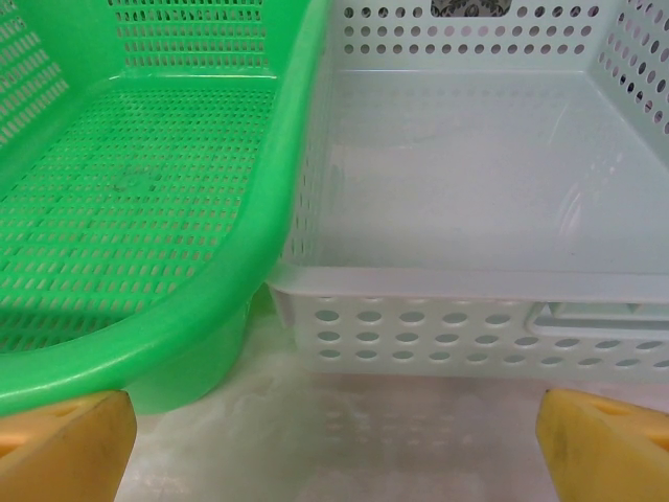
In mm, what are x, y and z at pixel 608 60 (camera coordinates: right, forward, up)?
(233, 346, 166)

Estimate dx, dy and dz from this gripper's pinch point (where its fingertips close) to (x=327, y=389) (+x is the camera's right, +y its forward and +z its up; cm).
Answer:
(-0.4, 8.8, -2.4)

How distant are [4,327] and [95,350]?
0.162 meters

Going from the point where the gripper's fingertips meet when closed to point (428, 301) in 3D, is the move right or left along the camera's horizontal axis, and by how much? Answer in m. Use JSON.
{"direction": "right", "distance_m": 0.028}

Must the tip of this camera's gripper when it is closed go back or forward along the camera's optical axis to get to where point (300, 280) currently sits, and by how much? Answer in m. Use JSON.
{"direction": "forward", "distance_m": 0.023}

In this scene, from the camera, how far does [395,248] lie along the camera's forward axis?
9.29 inches

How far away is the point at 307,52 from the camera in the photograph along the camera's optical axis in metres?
0.184

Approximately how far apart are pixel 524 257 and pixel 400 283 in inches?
5.55

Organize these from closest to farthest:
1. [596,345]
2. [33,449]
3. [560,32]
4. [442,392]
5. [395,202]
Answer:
[33,449] < [596,345] < [442,392] < [395,202] < [560,32]

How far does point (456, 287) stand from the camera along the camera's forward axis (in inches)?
4.61

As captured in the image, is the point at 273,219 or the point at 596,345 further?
the point at 596,345

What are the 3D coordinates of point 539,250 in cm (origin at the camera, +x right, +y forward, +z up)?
(11.6, 23.2, 0.3)

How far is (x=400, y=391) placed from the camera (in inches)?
7.09

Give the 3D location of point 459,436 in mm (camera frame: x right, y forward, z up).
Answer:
(51, 166, -74)

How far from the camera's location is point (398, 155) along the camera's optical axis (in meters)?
0.297

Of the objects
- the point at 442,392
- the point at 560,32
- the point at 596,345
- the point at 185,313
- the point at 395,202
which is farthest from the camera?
the point at 560,32

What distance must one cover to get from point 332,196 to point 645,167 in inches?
8.53

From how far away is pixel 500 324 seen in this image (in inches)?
5.50

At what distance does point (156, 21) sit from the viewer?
13.90 inches

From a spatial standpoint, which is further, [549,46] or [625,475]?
[549,46]

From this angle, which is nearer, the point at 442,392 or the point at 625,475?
the point at 625,475

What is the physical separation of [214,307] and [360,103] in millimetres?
294

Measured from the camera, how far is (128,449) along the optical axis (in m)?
0.093

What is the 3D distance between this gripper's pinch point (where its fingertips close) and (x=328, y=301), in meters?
0.045

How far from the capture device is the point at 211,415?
0.572 feet

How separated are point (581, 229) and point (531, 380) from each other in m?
0.110

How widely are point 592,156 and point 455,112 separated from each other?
10.7 cm
